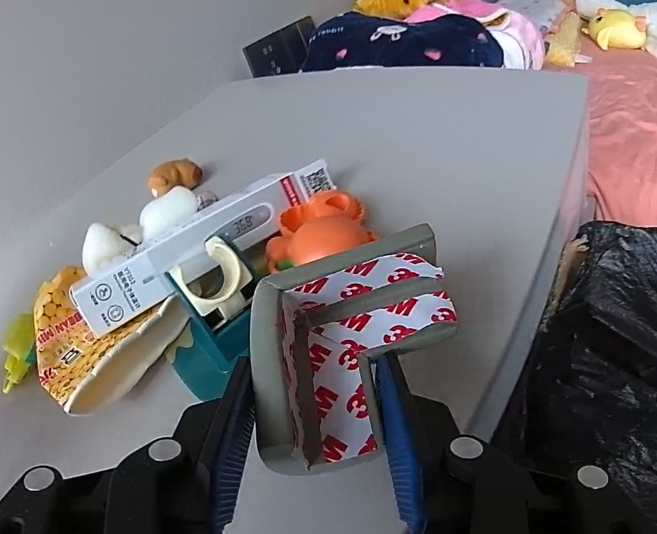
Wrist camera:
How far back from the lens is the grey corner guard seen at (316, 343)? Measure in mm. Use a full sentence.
From where the picture was taken, the grey corner guard seen at (316, 343) is about 127 mm away.
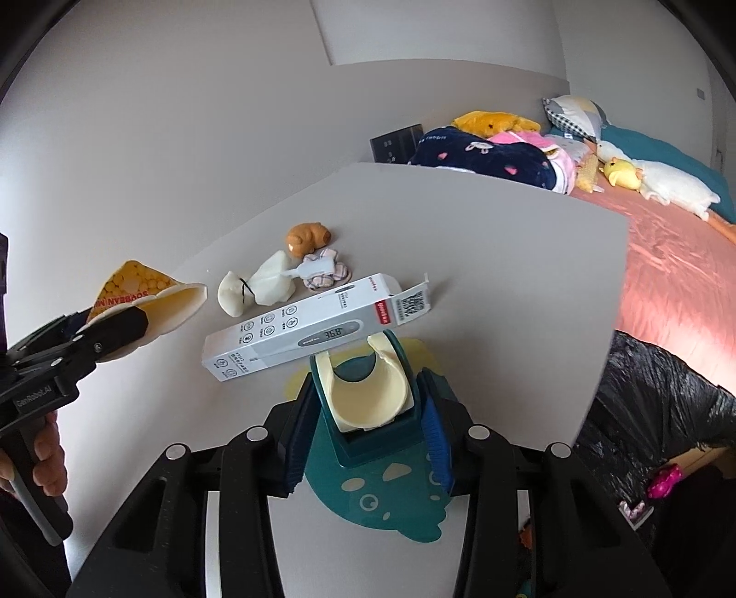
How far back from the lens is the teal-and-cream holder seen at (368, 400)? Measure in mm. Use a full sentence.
From where the picture was taken, the teal-and-cream holder seen at (368, 400) is about 92 mm away.
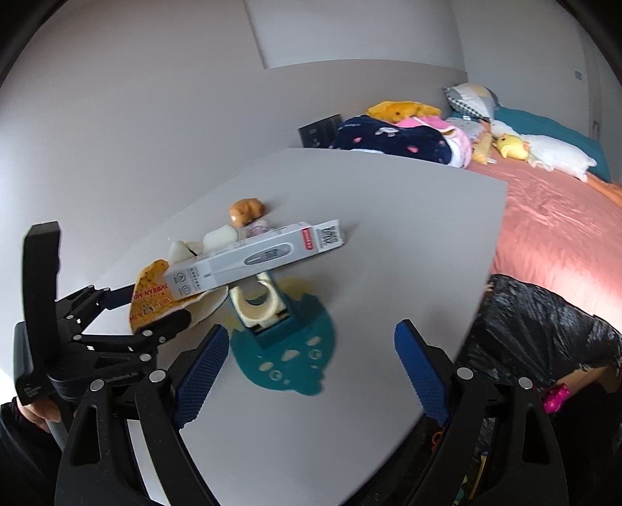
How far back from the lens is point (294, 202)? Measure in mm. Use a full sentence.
From where the picture was taken, point (294, 202) is about 318 mm away.
